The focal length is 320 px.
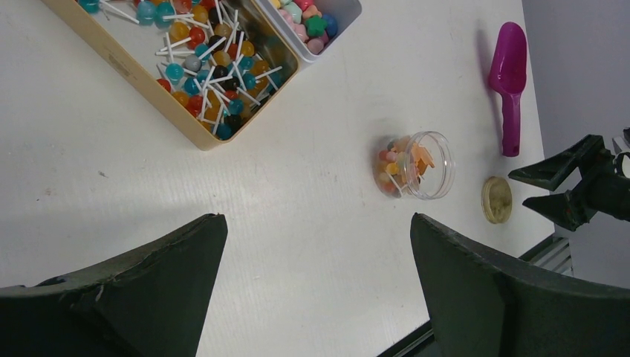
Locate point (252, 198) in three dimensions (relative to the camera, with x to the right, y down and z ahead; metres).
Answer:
(-0.065, 0.017, 0.316)

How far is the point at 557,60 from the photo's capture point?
714 millimetres

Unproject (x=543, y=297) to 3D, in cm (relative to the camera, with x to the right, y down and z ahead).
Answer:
(4.2, 2.2, 6.0)

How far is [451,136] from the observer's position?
19.89 inches

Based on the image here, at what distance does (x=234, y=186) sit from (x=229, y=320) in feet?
0.408

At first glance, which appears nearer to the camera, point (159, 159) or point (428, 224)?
point (428, 224)

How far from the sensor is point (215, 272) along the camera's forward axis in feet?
0.459

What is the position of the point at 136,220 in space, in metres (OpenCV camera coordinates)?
(-0.148, 0.031, 0.258)

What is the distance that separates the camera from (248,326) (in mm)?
306

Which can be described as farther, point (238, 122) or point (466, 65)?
point (466, 65)

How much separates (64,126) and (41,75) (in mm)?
39

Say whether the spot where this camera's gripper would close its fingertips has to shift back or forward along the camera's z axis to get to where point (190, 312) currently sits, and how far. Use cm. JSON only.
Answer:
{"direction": "back", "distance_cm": 3.8}

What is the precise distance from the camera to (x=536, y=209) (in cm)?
54.8

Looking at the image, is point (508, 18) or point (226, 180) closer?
point (226, 180)

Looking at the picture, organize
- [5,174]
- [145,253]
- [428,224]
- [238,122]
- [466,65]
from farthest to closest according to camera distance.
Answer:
[466,65]
[238,122]
[5,174]
[428,224]
[145,253]

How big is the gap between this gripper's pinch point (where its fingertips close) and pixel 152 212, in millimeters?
180

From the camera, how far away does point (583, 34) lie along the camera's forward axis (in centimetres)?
67.2

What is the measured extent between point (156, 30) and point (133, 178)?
0.417 feet

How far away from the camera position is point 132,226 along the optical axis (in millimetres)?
257

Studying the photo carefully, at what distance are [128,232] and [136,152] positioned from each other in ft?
0.211

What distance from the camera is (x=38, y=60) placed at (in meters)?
0.230

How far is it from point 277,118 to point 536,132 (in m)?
0.607

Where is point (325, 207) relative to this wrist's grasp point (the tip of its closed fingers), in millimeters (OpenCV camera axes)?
(8, 11, 215)

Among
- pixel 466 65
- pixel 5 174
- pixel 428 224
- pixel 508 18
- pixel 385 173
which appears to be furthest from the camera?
pixel 508 18

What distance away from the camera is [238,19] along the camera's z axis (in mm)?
298

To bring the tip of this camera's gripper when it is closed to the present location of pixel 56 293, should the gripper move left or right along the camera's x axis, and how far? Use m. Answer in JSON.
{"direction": "left", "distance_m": 0.047}

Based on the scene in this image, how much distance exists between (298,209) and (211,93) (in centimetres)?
14.3
